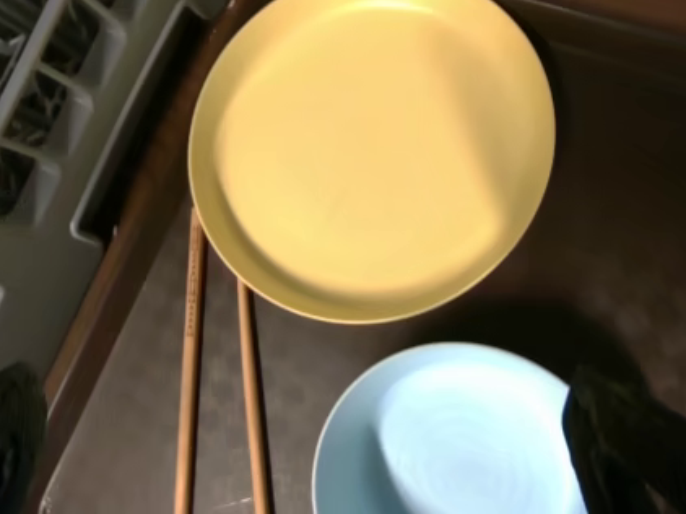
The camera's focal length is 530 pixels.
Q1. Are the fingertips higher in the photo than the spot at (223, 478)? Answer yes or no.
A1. Yes.

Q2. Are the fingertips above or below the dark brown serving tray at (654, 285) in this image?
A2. Below.

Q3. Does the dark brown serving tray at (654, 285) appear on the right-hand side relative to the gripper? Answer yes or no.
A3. Yes.

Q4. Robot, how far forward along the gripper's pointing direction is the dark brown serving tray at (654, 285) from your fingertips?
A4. 12.8 centimeters.

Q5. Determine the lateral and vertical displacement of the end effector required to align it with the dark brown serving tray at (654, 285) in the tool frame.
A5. 15.7 centimeters to the right / 5.2 centimeters down.

